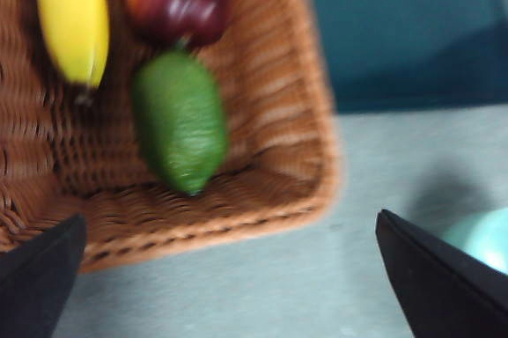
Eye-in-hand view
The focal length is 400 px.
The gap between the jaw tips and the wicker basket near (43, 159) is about 156 millimeters.
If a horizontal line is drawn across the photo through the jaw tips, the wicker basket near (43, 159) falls above it.
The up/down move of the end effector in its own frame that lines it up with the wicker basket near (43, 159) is 28 millimeters down.
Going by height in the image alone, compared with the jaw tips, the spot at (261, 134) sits higher.
